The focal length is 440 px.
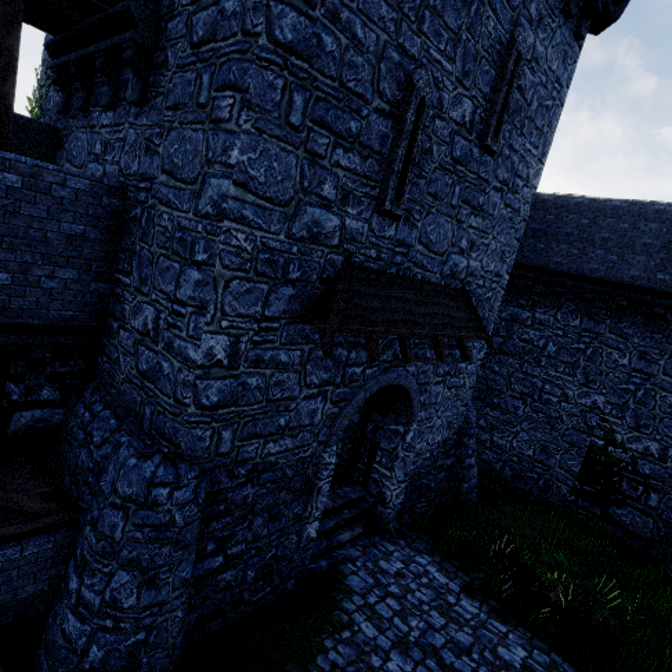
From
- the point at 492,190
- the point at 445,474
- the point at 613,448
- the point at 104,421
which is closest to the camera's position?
the point at 104,421

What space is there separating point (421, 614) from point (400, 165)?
8.58 m

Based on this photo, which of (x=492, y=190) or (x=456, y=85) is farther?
(x=492, y=190)

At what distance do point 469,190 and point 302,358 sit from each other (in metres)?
5.52

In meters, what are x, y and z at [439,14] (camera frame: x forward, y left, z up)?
(7.48, -1.71, 5.36)

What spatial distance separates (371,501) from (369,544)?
1273 millimetres

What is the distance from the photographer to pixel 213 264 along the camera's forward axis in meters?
5.95

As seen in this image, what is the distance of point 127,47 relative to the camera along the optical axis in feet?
22.6

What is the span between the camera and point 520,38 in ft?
30.4

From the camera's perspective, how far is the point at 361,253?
788cm

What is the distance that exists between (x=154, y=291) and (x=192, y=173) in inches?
75.6

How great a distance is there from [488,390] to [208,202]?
14.7m

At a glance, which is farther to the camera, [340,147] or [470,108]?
[470,108]

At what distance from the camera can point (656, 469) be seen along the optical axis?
1427 centimetres

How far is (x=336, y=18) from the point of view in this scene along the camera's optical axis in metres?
6.04

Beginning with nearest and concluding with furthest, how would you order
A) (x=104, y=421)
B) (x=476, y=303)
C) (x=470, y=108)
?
(x=104, y=421), (x=470, y=108), (x=476, y=303)

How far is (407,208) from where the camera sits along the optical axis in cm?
845

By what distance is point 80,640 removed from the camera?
5679 millimetres

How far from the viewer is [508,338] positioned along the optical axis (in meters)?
17.3

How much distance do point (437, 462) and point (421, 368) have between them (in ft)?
12.5

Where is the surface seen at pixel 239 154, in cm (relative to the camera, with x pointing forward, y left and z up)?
(570, 126, 236)

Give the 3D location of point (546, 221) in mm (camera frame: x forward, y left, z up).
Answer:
(16059, -7452, 4037)
